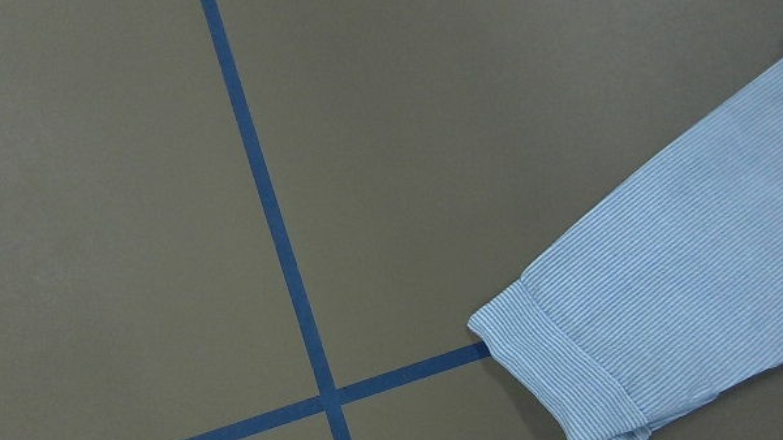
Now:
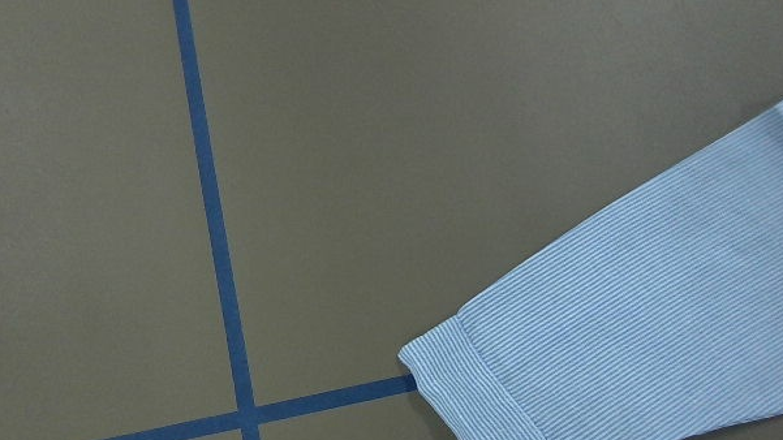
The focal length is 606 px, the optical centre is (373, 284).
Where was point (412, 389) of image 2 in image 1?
[485, 356]
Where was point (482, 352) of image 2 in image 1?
[549, 312]
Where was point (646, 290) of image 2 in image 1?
[705, 233]
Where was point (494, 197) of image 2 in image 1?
[542, 160]
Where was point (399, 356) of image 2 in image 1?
[468, 325]
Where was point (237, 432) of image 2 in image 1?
[322, 415]
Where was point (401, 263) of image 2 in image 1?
[459, 235]
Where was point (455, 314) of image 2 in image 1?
[518, 278]
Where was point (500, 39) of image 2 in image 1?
[529, 4]
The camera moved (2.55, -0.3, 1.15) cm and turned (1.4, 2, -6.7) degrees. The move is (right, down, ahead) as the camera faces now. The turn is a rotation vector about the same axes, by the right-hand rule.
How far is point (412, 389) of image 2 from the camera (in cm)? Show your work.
Match in image 1: (485, 356)
Lens distortion: small
Without the rotation = (485, 356) rotated by (-1.4, -2, 6.7) degrees = (454, 382)
Shift in x = 454 - 412 = 42 px
Pixels from centre = 454 - 373 = 81 px
Depth = (focal length · move right - pixels from centre · move ahead) / shift = (606 · 2.55 - 81 · 1.15) / 42 = (1545.3 - 93.15) / 42 = 1452.15 / 42 = 34.6 cm
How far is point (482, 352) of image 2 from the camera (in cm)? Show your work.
Match in image 1: (549, 312)
Lens distortion: small
Without the rotation = (549, 312) rotated by (-1.4, -2, 6.7) degrees = (521, 345)
Shift in x = 521 - 482 = 39 px
Pixels from centre = 521 - 373 = 148 px
Depth = (focal length · move right - pixels from centre · move ahead) / shift = (606 · 2.55 - 148 · 1.15) / 39 = (1545.3 - 170.2) / 39 = 1375.1 / 39 = 35.3 cm
